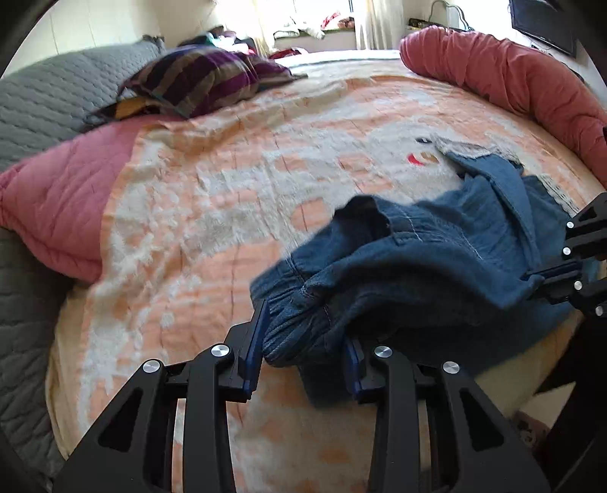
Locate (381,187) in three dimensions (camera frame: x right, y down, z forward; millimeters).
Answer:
(104, -81, 281)

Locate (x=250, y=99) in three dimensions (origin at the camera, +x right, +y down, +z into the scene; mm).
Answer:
(-154, -451, 584)

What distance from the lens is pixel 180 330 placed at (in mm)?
188

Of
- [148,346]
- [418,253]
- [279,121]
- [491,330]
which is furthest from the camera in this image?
[279,121]

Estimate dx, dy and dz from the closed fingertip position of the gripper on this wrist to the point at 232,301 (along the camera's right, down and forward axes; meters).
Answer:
(-0.063, 0.012, 0.073)

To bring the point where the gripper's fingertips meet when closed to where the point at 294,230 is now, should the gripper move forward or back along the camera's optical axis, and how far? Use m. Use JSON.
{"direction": "forward", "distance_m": 0.127}

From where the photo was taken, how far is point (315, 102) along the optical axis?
477mm

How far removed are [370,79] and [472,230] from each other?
0.66m

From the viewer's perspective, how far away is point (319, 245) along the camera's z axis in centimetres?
14.5

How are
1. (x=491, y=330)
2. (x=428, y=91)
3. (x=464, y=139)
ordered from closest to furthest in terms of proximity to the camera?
(x=491, y=330), (x=464, y=139), (x=428, y=91)

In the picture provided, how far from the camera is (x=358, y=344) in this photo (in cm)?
8.2

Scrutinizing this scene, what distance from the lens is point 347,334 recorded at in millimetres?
90

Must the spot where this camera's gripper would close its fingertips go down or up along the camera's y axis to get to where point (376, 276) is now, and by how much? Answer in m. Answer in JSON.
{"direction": "up", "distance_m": 0.024}

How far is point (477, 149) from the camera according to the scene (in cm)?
30.9

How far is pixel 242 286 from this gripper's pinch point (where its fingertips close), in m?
0.10

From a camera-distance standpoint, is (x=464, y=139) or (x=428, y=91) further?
(x=428, y=91)

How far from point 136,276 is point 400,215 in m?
0.29

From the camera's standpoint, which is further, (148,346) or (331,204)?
(331,204)

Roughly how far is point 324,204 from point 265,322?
198 millimetres

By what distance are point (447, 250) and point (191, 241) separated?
10.65 inches

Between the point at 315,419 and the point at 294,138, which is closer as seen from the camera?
the point at 315,419

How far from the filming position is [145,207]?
0.955 feet

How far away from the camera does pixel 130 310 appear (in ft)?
0.72

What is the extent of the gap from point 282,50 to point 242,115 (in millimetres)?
2266

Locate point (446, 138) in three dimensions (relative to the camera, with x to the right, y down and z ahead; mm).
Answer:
(277, -213, 344)

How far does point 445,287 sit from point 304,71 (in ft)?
3.61

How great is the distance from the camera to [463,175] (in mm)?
270
